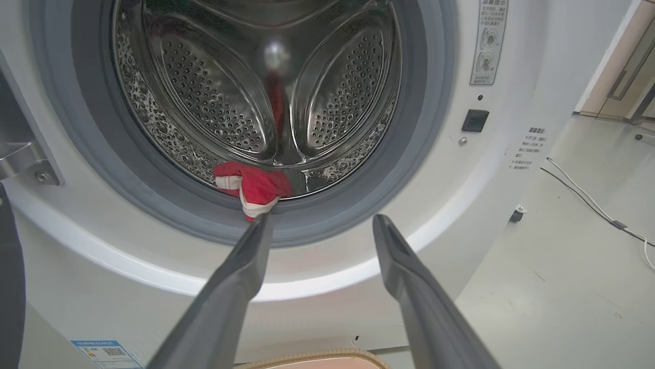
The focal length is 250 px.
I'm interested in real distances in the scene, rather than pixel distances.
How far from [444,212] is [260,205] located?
209 millimetres

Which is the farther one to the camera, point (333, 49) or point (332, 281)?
point (333, 49)

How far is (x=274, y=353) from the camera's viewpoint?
392mm

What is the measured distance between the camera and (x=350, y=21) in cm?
41.1

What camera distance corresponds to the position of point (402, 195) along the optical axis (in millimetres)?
271

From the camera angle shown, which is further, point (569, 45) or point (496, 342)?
point (496, 342)

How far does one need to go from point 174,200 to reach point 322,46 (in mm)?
349

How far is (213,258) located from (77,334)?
0.734ft

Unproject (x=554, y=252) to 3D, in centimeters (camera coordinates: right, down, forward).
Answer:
(71.6, 23.0, 76.7)

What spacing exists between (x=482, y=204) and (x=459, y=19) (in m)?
0.183

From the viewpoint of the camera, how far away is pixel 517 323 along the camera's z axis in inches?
21.52

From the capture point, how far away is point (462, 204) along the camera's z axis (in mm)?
269

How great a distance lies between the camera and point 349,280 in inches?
12.31

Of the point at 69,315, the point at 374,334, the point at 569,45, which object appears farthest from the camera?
the point at 374,334

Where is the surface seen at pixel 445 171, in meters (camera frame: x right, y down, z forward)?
(0.122, -0.008, 0.259)

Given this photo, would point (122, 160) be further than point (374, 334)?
No

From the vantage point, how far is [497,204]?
27.2cm

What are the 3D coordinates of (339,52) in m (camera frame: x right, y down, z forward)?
(0.021, -0.228, 0.444)

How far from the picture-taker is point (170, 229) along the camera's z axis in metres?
0.256

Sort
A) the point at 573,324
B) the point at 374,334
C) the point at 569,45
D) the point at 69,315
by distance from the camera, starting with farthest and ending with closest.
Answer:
the point at 573,324 → the point at 374,334 → the point at 69,315 → the point at 569,45

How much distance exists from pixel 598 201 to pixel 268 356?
1519 millimetres

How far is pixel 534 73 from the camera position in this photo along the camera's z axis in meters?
0.199

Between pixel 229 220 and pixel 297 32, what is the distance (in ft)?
1.100
